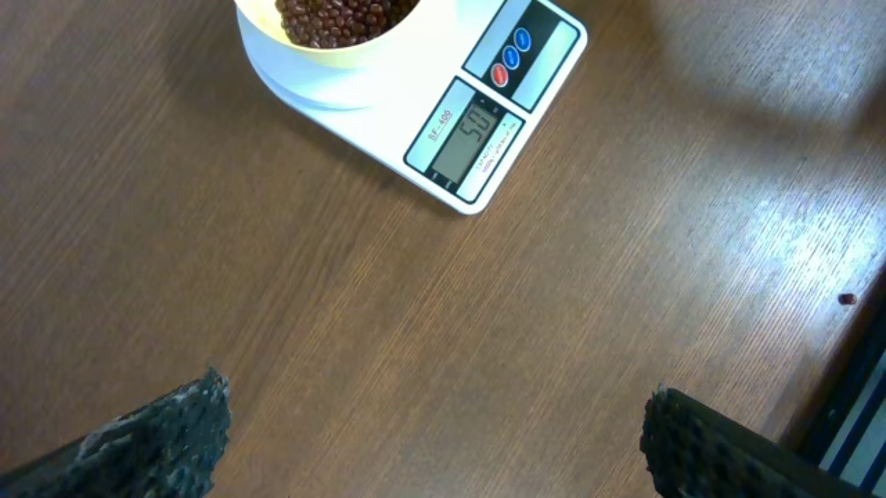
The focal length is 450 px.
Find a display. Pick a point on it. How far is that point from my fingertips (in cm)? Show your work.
Where the fingertips would meet: pixel (439, 409), depth ≈ 9.5 cm
Display: pixel (472, 132), depth ≈ 29.5 cm
Forward = object depth - fingertip depth = 29.5 - 9.5 = 20.0 cm
Right of the fingertips ≈ 2.0 cm
Down from the fingertips ≈ -11.1 cm
Total distance = sqrt(forward^2 + right^2 + down^2) = sqrt(20.0^2 + 2.0^2 + (-11.1)^2) = 23.0 cm
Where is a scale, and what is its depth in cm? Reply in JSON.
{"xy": [440, 112], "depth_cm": 29.4}
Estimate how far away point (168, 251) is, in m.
0.315
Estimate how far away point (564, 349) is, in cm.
30.1
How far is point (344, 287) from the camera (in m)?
0.309
